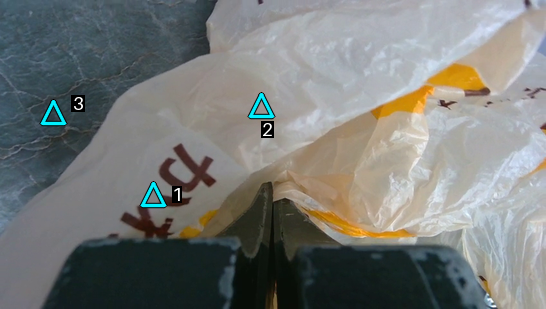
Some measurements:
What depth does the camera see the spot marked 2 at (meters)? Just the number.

0.104

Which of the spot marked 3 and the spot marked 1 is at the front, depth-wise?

spot marked 1

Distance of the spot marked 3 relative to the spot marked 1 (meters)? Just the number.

0.064

